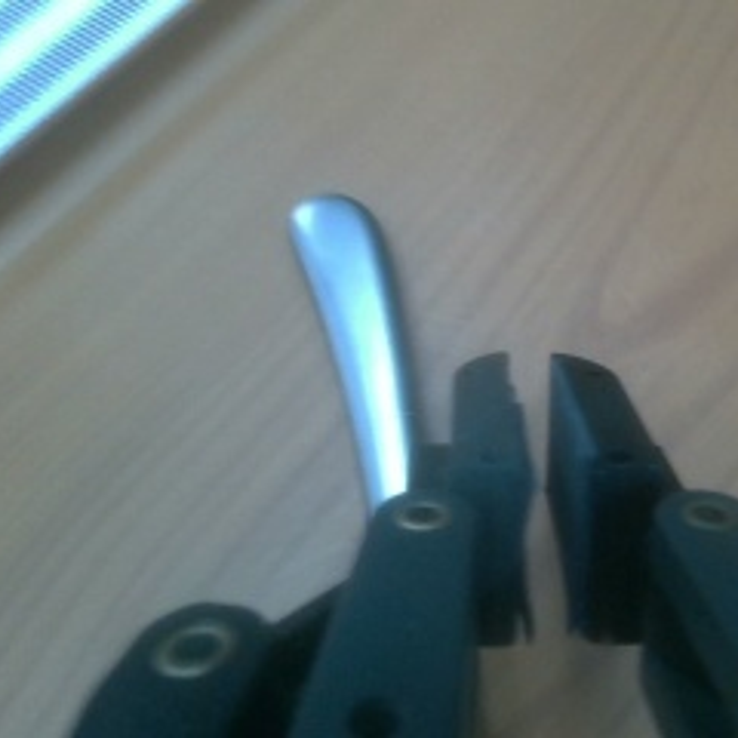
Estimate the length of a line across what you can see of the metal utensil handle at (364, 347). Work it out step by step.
True size: about 1.4 cm
Edge pixels: (332, 357), (400, 338)
Size in the image = sqrt((400 - 332)^2 + (357 - 338)^2) = 71 px
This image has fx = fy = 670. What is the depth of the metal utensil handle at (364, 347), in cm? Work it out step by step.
Distance = focal length * true size / size in the image = 670 * 1.4 / 71 = 13.2 cm
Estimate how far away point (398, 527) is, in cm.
6.9
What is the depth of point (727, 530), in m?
0.07
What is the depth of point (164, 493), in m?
0.13
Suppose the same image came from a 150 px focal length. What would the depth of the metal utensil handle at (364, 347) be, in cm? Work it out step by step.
Distance = focal length * true size / size in the image = 150 * 1.4 / 71 = 3.0 cm
